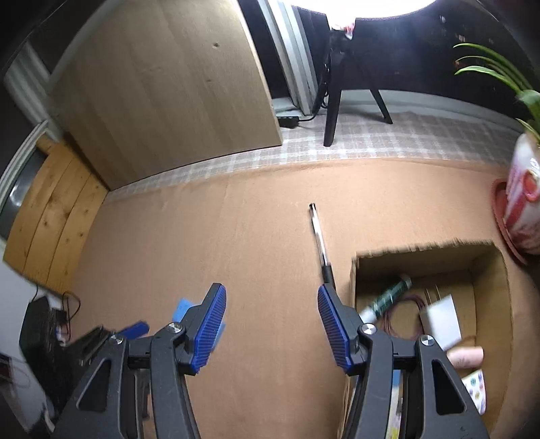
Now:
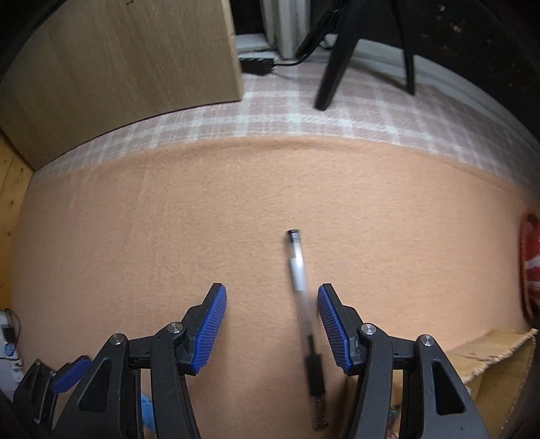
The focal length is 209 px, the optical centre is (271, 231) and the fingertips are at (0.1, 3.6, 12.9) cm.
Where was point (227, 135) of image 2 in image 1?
[276, 165]
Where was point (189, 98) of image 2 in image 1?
[250, 143]
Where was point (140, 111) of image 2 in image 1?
[217, 150]
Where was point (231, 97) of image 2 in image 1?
[276, 143]
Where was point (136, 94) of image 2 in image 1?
[214, 139]
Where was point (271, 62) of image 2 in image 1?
[297, 118]
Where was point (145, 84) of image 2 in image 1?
[221, 132]
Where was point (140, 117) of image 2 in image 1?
[217, 154]
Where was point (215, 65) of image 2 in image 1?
[264, 121]
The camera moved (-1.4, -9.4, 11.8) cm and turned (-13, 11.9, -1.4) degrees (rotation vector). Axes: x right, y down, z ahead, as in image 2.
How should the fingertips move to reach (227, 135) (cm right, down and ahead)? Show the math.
In image 1: (276, 165)
Lens distortion: too large to triangulate
Depth ≈ 17.5 cm
Right of the camera ≈ -4.0 cm
Down from the camera ≈ -8.8 cm
Offset = (right, down, depth) − fingertips = (-4.0, -8.8, 17.5) − (0.1, 3.6, 12.9) = (-4.1, -12.4, 4.6) cm
Between the fingers? no
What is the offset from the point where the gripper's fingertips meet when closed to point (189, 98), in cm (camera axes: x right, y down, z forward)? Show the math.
In image 1: (250, 143)
Lens distortion: too large to triangulate
Depth ≈ 17.8 cm
Right of the camera ≈ -8.7 cm
Down from the camera ≈ -14.3 cm
Offset = (right, down, depth) − fingertips = (-8.7, -14.3, 17.8) − (0.1, 3.6, 12.9) = (-8.8, -17.9, 4.9) cm
Between the fingers? no
